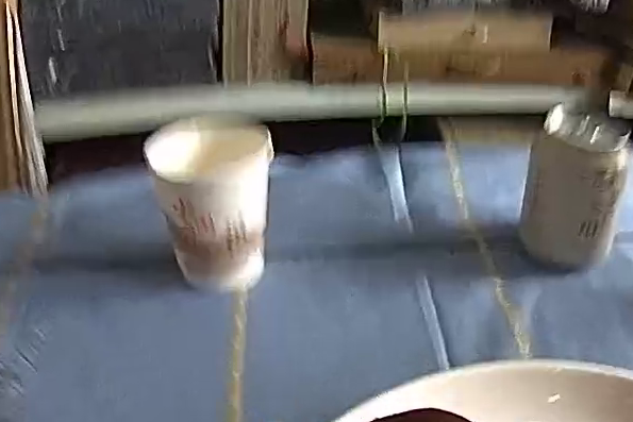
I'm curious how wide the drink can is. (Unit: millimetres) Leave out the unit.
60
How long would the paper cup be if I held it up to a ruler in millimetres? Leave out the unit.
101
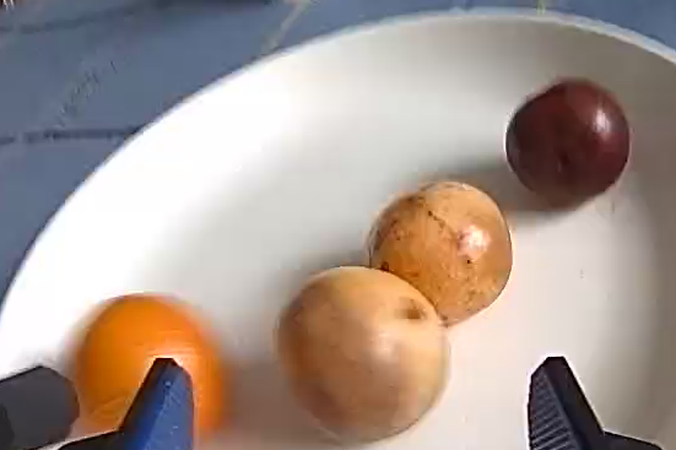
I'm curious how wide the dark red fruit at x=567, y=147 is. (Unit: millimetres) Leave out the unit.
39
